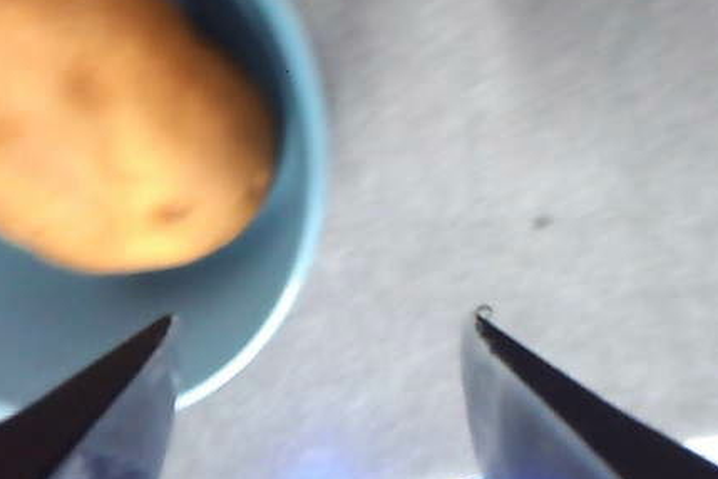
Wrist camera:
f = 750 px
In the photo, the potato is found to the left of the gripper.
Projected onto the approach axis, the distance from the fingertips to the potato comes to 1 in.
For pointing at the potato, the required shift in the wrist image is up.
